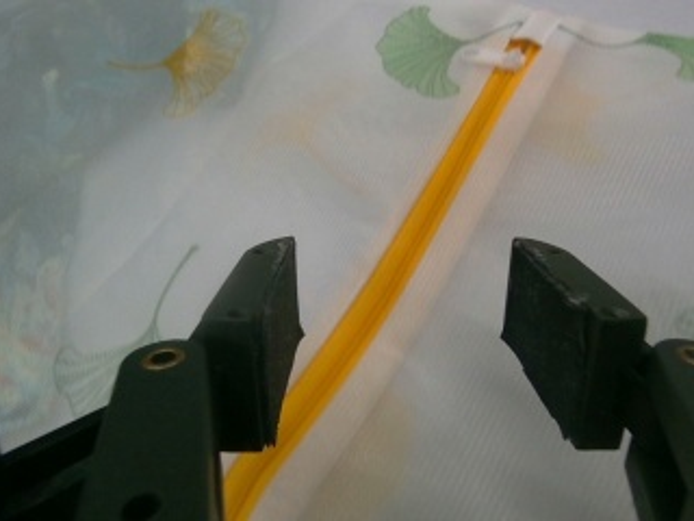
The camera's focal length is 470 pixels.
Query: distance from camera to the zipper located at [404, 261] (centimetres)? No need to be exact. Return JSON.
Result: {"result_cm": 14}
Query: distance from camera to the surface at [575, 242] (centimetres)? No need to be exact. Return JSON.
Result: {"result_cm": 13}
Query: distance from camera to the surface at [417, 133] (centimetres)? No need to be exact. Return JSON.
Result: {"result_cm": 17}
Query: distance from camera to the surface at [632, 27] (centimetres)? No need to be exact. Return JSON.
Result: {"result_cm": 17}
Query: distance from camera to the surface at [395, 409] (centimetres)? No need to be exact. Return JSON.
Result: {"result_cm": 12}
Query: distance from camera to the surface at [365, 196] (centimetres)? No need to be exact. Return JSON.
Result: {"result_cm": 16}
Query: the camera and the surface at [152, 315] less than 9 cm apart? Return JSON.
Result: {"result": false}
